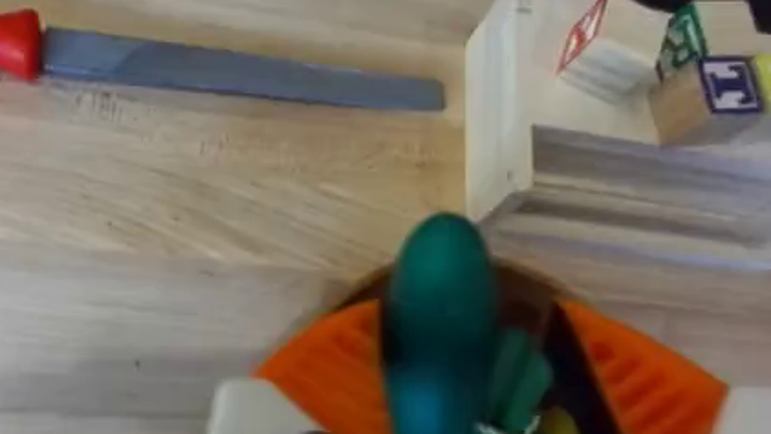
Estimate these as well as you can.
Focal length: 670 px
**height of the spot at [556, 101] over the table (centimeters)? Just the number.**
5.1

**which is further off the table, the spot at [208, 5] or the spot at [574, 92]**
spot at [574, 92]

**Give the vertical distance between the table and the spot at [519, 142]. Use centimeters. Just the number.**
5.1

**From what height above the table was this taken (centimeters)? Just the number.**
30.0

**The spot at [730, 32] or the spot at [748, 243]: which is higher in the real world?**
spot at [730, 32]

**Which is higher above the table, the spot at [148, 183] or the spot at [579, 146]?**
spot at [579, 146]

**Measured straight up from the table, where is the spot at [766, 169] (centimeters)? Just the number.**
5.4

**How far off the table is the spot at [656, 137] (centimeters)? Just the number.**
5.3

